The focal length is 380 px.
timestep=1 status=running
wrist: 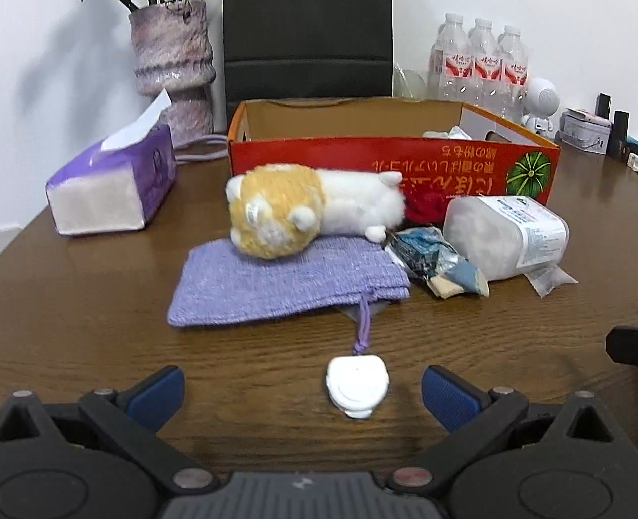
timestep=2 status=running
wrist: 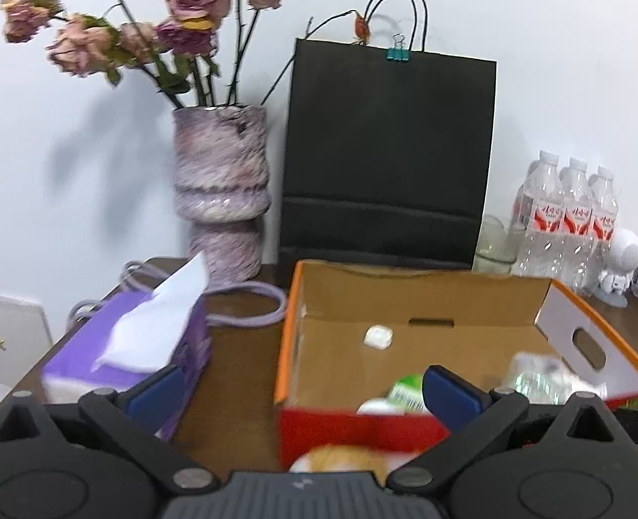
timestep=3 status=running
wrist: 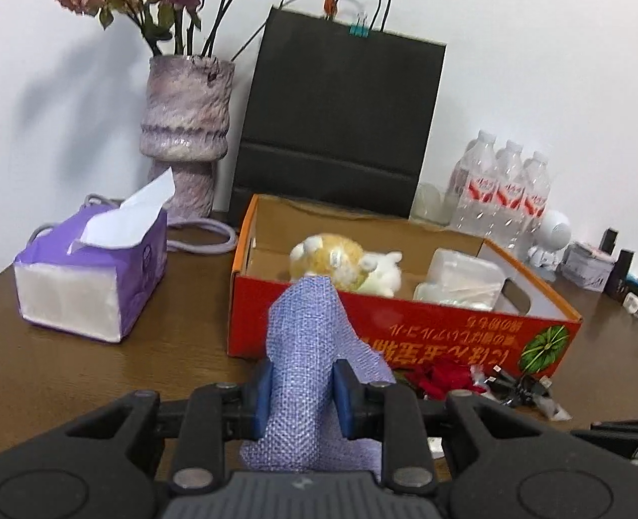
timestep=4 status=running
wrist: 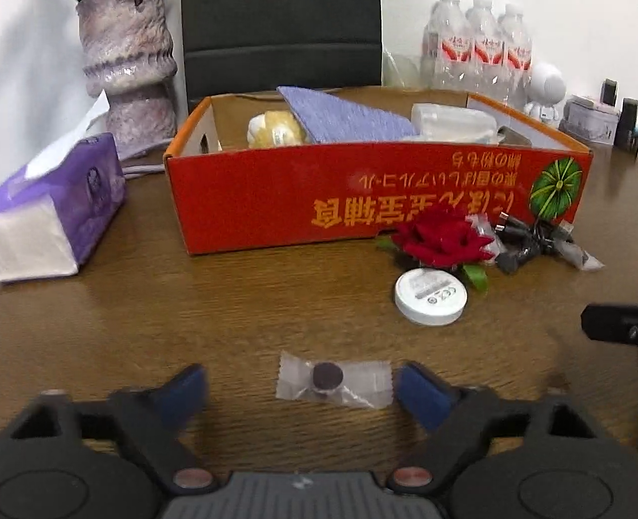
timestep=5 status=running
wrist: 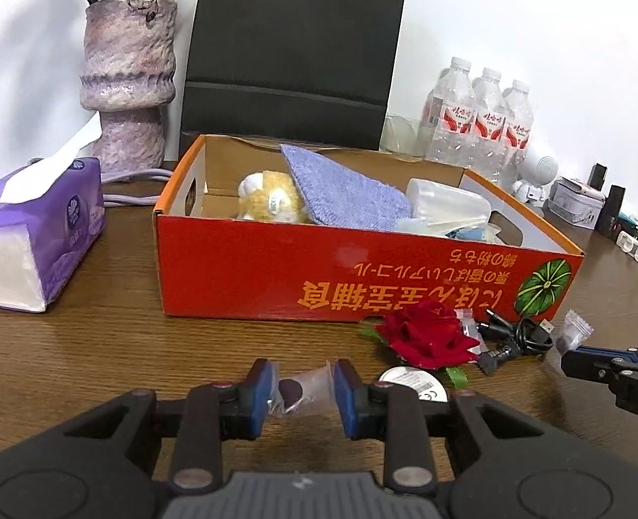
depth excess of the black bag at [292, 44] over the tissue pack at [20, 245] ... 226 mm
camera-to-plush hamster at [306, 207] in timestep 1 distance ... 203 mm
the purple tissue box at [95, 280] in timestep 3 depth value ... 229 mm
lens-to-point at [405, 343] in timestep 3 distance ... 278 mm
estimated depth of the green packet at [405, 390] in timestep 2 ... 275 mm
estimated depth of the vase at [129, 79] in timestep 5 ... 372 mm
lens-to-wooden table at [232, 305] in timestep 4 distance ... 205 mm
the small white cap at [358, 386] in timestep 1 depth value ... 160 mm
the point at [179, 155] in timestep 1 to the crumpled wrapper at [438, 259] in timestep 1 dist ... 428 mm
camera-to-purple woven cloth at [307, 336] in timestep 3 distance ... 144 mm
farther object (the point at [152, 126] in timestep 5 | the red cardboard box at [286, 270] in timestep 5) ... the point at [152, 126] in timestep 5
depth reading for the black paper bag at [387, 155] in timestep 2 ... 432 mm
